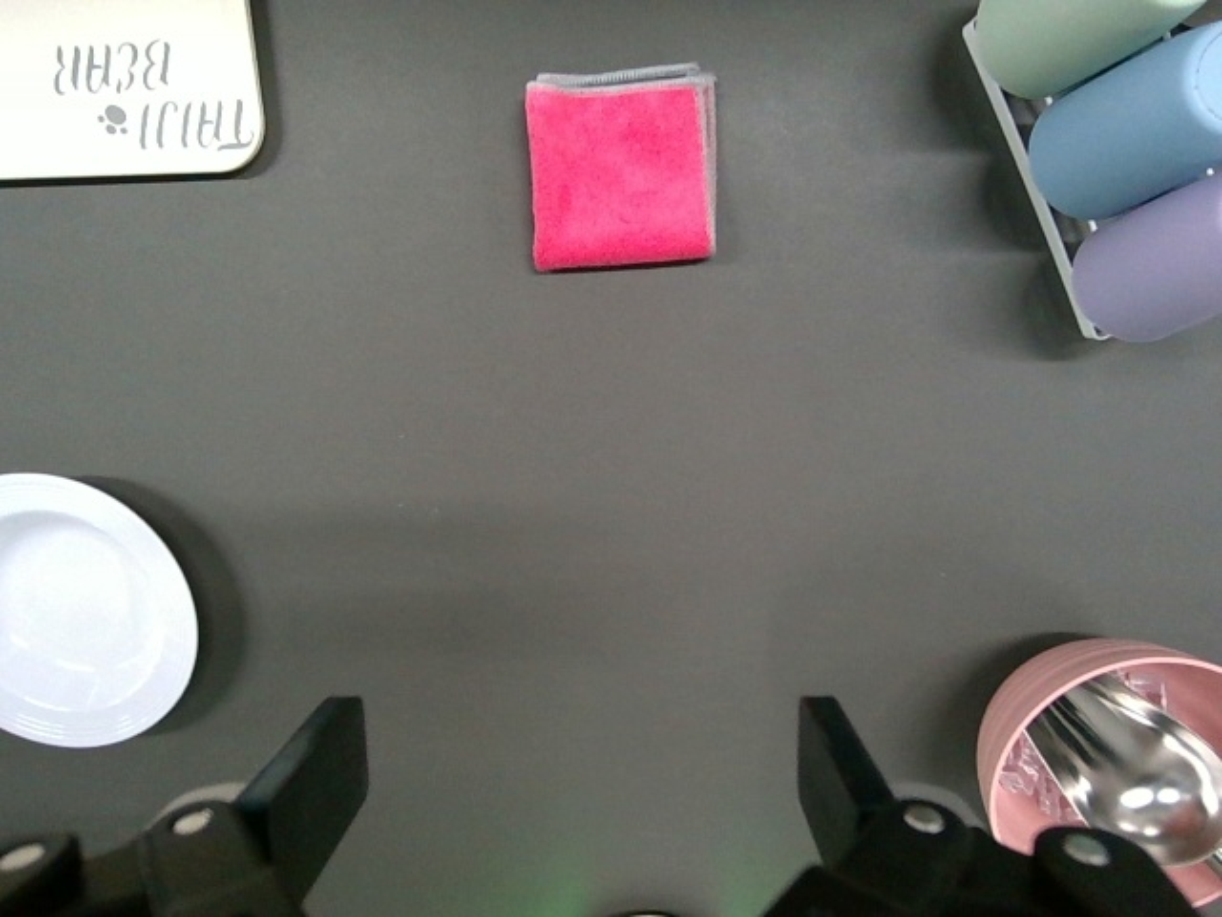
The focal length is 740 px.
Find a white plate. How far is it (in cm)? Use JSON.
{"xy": [100, 631], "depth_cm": 57.7}
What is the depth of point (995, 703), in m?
0.52
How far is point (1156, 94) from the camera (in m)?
0.36
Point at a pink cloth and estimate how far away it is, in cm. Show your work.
Location: (621, 142)
Endpoints: (618, 72), (628, 265)
Apparent span = √((628 - 618)² + (265 - 72)²) = 193 px
True span ≈ 12.3 cm
Distance = focal length × true span / apparent span = 740 × 12.3 / 193 = 47.2 cm
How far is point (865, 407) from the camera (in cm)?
52.4
